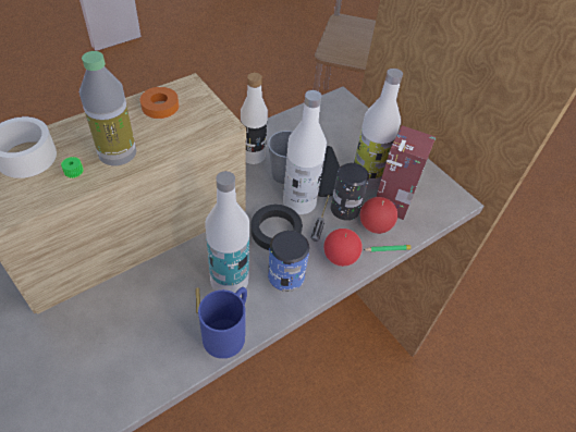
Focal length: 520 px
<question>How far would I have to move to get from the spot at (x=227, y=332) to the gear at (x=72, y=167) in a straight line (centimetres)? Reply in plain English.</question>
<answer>distance from the spot at (x=227, y=332) to the gear at (x=72, y=167) is roughly 37 cm</answer>
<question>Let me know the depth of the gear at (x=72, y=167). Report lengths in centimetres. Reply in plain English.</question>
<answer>Seen from the camera, the gear at (x=72, y=167) lies at a depth of 85 cm.</answer>
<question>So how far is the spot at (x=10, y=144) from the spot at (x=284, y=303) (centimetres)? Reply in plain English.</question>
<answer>Measured in 3D, the distance from the spot at (x=10, y=144) to the spot at (x=284, y=303) is 57 cm.</answer>
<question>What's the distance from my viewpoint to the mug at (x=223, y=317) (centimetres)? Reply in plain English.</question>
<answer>Measured from the camera, the mug at (x=223, y=317) is 98 cm away.</answer>
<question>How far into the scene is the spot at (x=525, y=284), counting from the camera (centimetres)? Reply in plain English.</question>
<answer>Measured from the camera, the spot at (x=525, y=284) is 222 cm away.</answer>
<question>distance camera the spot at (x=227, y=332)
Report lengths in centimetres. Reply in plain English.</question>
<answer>Looking through the camera, the spot at (x=227, y=332) is about 86 cm away.</answer>
